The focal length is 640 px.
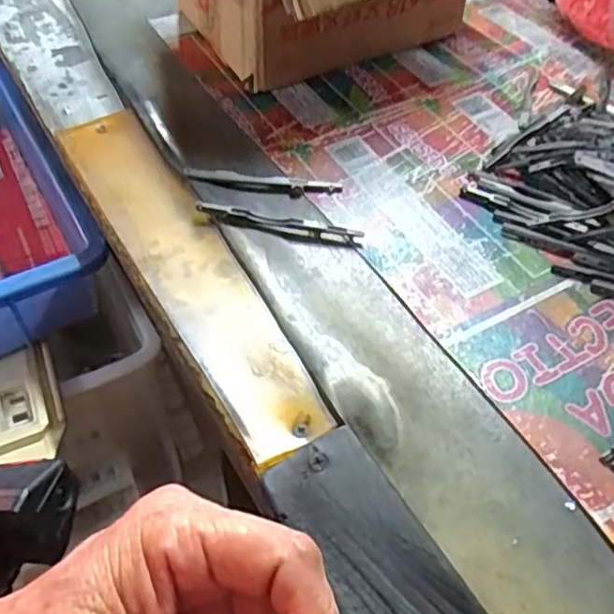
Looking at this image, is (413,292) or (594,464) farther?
(413,292)

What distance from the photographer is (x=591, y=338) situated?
0.351 m

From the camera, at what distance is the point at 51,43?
51.1cm

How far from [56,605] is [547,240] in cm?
32.4

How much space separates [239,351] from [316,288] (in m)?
0.063

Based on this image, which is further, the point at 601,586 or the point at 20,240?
the point at 20,240

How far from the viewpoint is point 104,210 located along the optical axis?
15.73 inches

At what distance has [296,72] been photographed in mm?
484

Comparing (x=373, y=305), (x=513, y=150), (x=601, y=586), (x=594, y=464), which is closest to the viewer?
(x=601, y=586)

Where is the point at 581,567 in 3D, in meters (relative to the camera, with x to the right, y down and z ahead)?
(0.114, 0.108, 0.280)

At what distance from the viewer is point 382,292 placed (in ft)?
1.197

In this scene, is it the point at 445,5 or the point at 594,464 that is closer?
the point at 594,464

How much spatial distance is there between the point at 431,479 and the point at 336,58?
1.101 feet

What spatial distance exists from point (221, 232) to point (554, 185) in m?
0.219

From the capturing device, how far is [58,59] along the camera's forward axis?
0.498m

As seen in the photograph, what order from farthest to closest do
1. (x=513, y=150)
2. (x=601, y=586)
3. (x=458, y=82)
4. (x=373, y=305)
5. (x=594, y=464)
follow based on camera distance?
(x=458, y=82) → (x=513, y=150) → (x=373, y=305) → (x=594, y=464) → (x=601, y=586)

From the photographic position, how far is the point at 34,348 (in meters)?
0.452

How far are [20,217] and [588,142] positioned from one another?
1.438ft

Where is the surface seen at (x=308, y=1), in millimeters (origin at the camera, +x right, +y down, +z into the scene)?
(1, -192, 389)

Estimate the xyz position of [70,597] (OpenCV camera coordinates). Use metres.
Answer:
(-0.064, 0.078, 0.180)

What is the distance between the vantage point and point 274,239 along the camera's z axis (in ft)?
1.261

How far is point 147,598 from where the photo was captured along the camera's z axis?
18.2 cm

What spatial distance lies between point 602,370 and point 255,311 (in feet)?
0.600
